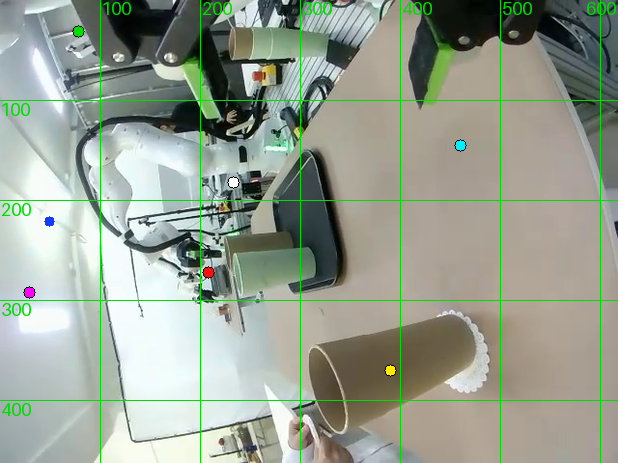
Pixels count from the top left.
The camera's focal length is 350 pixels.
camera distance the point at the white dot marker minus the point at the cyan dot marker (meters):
2.56
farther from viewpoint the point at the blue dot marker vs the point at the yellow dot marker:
point at the blue dot marker
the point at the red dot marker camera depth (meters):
2.87
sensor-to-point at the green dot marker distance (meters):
2.43
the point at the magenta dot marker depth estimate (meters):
2.37
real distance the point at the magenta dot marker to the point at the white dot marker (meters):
2.16
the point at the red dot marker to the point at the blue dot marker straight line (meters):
1.94
